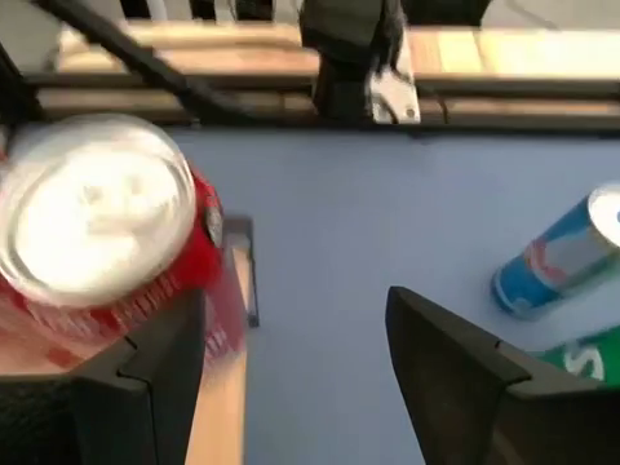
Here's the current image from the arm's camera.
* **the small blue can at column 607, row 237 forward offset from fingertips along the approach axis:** 14.3 centimetres
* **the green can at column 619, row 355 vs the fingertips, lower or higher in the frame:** lower
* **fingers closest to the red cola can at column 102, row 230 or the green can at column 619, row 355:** the red cola can
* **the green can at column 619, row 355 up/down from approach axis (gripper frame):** down: 9.1 centimetres
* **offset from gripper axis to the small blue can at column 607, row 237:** right: 20.3 centimetres / down: 3.4 centimetres
